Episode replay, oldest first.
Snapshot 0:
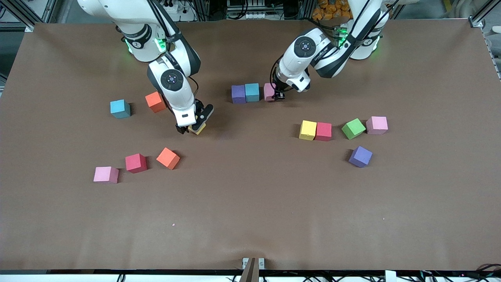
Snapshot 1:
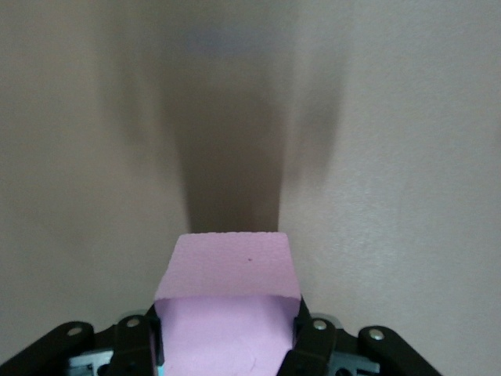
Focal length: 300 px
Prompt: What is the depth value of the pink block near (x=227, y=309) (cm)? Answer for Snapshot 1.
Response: about 11.7 cm

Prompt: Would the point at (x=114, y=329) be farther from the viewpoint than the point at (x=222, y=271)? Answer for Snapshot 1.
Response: no

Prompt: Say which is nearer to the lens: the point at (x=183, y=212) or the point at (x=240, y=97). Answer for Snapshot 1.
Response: the point at (x=240, y=97)

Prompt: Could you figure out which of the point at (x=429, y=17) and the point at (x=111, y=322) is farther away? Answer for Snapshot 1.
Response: the point at (x=111, y=322)

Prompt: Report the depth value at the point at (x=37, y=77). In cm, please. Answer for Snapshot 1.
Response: about 19.5 cm

